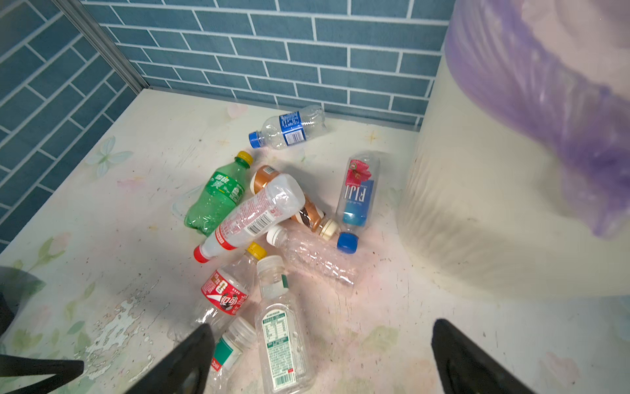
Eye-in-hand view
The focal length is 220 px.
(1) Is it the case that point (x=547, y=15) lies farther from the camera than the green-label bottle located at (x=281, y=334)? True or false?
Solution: False.
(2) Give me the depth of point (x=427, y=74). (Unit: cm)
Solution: Approximately 40.2 cm.
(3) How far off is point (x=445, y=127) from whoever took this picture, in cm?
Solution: Estimated at 17.1 cm.
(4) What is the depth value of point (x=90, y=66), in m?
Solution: Estimated at 0.555 m.
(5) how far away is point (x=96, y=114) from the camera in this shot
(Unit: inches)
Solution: Point (x=96, y=114) sits about 22.9 in away.
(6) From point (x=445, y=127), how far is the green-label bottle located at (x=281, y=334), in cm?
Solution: I'd say 27.2 cm.
